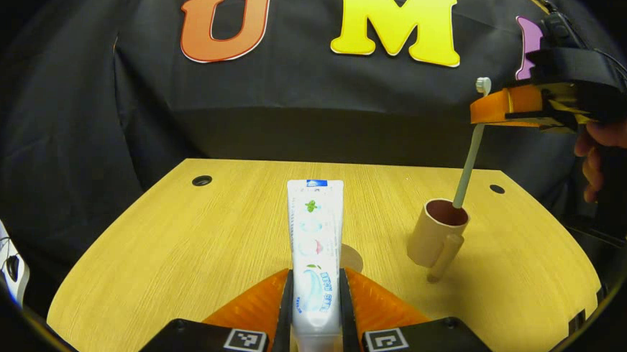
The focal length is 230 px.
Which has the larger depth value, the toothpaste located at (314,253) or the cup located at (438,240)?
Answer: The cup, I'd say.
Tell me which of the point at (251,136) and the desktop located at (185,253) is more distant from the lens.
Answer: The point at (251,136) is more distant.
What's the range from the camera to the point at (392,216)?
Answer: It's 0.382 m away.
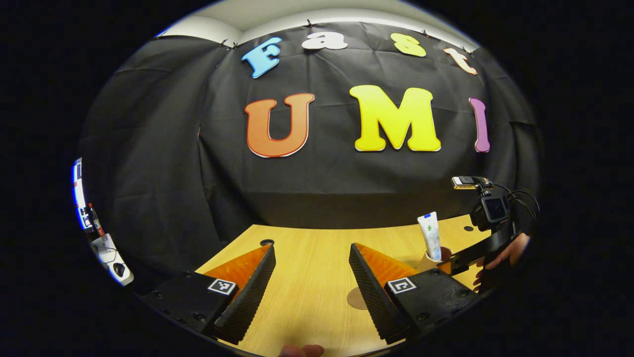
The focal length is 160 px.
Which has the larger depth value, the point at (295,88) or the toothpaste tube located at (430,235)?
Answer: The point at (295,88), I'd say.
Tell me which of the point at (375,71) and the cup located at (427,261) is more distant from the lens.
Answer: The point at (375,71) is more distant.
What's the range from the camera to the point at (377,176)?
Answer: It's 0.521 m away.
